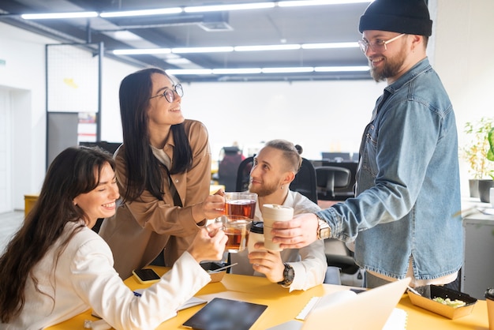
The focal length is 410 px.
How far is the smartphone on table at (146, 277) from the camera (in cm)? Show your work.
Edge pixels: (132, 272), (160, 277)
Physical size: about 12.4 cm
Size in the image = sqrt((160 - 132)^2 + (277 - 272)^2) = 28 px
Distance = focal length * physical size / size in the image = 410 * 12.4 / 28 = 181.6 cm
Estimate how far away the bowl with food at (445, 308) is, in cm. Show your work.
Edge pixels: (407, 291), (471, 310)
Physical size: about 22.8 cm
Size in the image = sqrt((471 - 407)^2 + (310 - 291)^2) = 67 px
Distance = focal length * physical size / size in the image = 410 * 22.8 / 67 = 139.5 cm
